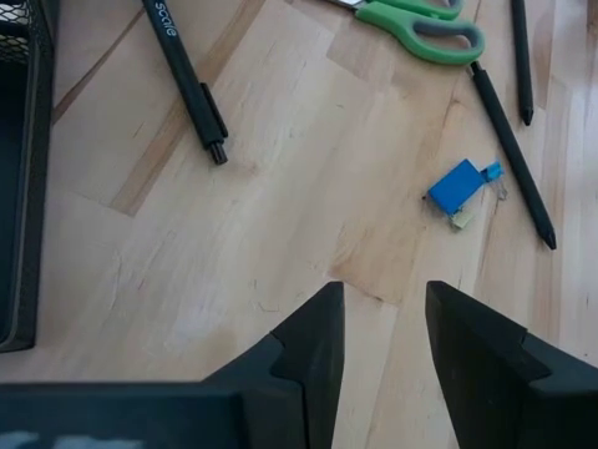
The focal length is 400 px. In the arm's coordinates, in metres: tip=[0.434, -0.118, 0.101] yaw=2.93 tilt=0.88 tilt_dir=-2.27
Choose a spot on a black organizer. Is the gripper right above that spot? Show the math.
Black organizer: pixel (1, 30)
Spot straight below the gripper: (277, 337)
Gap right in the image: about -0.120 m
Gap up in the image: about 0.099 m
Image right, in the arm's axes = (cos(yaw), sin(yaw)) = (cos(2.93), sin(2.93)) = (-0.978, 0.210)
Image up, in the arm's axes = (-sin(yaw), cos(yaw)) = (-0.210, -0.978)
Move = gap right * image right + gap up * image up = -0.120 * (-0.978, 0.210) + 0.099 * (-0.210, -0.978) = (0.097, -0.122) m
Target = tip + move = (0.434, -0.118) + (0.097, -0.122) = (0.531, -0.240) m
Length of the move = sqrt(0.097^2 + (-0.122)^2) = 0.156 m
Lined up (within 0.02 m)? 0.156 >= 0.02, so no
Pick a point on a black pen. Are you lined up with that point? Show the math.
Black pen: pixel (536, 206)
Spot straight below the gripper: (277, 337)
Gap right in the image: about 0.172 m
Gap up in the image: about 0.097 m
Image right, in the arm's axes = (cos(yaw), sin(yaw)) = (cos(2.93), sin(2.93)) = (-0.978, 0.210)
Image up, in the arm's axes = (-sin(yaw), cos(yaw)) = (-0.210, -0.978)
Move = gap right * image right + gap up * image up = 0.172 * (-0.978, 0.210) + 0.097 * (-0.210, -0.978) = (-0.189, -0.059) m
Target = tip + move = (0.434, -0.118) + (-0.189, -0.059) = (0.245, -0.177) m
Length of the move = sqrt((-0.189)^2 + (-0.059)^2) = 0.198 m
Lined up (within 0.02 m)? 0.198 >= 0.02, so no
